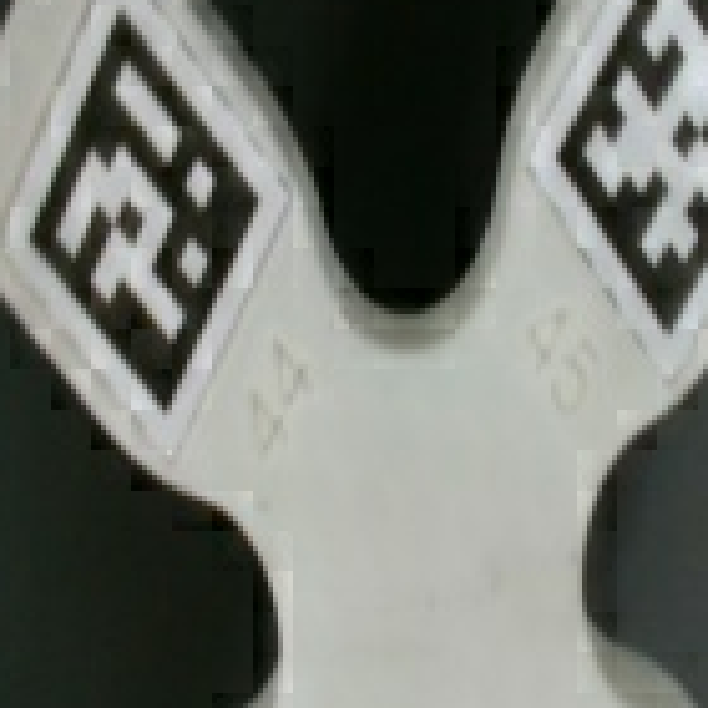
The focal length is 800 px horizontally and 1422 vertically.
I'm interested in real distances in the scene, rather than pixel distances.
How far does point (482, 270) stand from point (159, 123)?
0.04 m

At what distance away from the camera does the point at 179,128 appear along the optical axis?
10.1 centimetres

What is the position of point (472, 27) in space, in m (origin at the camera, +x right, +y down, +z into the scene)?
(0.019, -0.030, 0.130)

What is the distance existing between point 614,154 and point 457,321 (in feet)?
0.07

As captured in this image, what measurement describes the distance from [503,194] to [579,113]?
11 mm

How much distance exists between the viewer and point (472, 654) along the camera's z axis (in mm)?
102

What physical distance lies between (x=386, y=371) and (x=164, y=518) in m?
0.06

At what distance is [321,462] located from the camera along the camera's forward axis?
0.334 ft

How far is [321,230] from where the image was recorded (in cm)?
10.8

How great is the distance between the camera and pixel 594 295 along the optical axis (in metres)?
0.09

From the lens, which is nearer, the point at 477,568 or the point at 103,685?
the point at 477,568

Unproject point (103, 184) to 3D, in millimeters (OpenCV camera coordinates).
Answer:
(-31, -12, 102)

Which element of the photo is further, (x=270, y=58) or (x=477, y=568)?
(x=270, y=58)

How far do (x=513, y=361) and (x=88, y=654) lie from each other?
0.296ft

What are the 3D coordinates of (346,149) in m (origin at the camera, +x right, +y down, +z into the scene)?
(-0.001, -0.019, 0.134)

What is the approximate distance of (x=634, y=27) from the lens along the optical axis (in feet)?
0.29

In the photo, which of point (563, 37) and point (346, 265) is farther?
point (346, 265)

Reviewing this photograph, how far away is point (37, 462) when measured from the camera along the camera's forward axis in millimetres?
144

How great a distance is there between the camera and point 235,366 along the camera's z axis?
10.2 centimetres

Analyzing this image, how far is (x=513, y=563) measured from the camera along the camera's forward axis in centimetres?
10.0

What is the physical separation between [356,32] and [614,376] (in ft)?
0.19
